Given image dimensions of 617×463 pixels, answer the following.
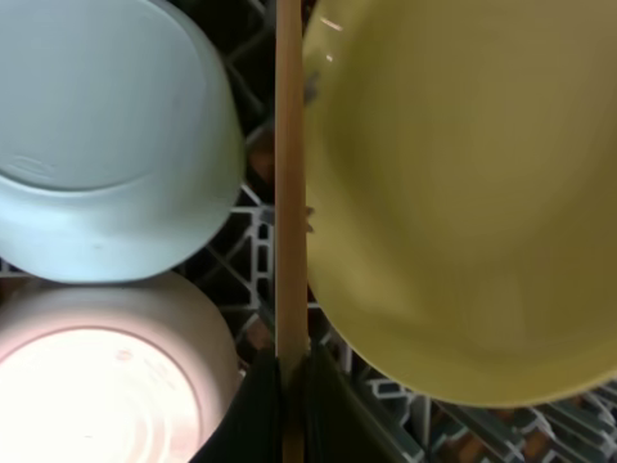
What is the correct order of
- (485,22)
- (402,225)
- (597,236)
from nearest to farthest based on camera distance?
(597,236) < (485,22) < (402,225)

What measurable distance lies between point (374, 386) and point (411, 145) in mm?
153

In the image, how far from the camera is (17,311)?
147mm

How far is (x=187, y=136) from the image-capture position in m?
0.14

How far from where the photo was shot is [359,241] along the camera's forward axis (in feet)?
0.65

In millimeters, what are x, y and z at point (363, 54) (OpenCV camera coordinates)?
(25, -81, 192)

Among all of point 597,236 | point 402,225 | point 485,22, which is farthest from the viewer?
point 402,225

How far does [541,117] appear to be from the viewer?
0.14m

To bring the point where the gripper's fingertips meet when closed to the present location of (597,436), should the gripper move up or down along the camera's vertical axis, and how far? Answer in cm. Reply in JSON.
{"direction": "down", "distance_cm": 6.8}

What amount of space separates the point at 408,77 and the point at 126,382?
16.4cm

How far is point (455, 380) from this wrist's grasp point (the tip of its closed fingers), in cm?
7.5

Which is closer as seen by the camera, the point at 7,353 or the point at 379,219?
the point at 7,353

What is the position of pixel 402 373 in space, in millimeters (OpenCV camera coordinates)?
(35, 53, 158)

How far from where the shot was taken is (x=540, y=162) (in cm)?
13.9

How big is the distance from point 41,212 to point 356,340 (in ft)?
0.42

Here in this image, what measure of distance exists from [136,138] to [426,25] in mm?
119

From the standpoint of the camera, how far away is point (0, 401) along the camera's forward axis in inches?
5.39

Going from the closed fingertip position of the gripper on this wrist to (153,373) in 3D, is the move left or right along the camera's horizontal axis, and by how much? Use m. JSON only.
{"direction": "left", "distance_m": 0.051}

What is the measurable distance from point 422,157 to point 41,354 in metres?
0.16

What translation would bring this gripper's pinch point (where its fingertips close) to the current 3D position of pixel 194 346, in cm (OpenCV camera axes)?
(-3.8, 1.0, 6.3)

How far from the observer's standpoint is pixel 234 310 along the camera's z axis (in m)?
0.23

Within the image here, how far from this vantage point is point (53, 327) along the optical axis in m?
0.14

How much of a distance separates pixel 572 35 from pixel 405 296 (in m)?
0.11

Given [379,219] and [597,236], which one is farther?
[379,219]

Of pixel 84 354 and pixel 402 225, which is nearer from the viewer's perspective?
pixel 84 354

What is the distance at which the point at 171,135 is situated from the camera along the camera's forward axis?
0.441ft

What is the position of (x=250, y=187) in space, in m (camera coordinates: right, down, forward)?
(-0.033, -0.025, 0.233)
